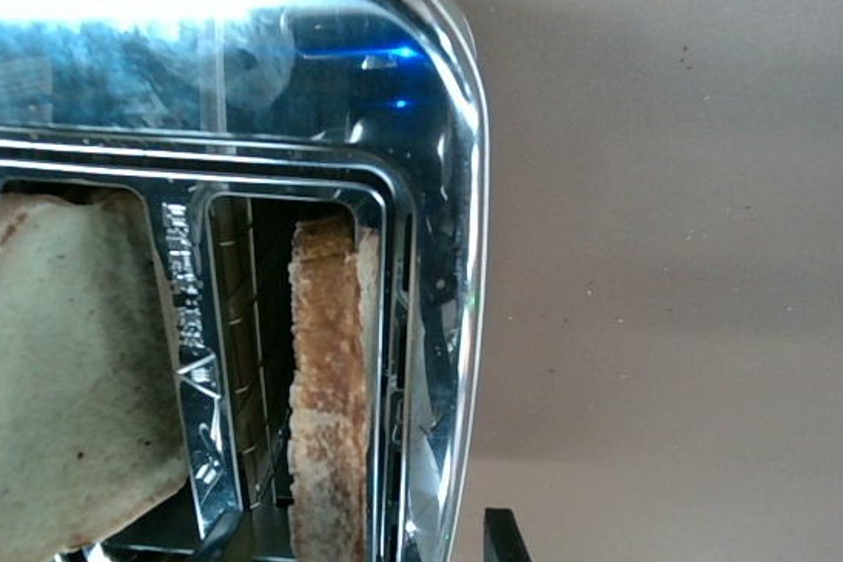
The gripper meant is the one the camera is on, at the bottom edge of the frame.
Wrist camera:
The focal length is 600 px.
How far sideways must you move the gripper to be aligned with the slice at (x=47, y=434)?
8.0 centimeters to the left to line up with the slice at (x=47, y=434).
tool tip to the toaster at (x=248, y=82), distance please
Around 11.9 centimeters to the toaster at (x=248, y=82).
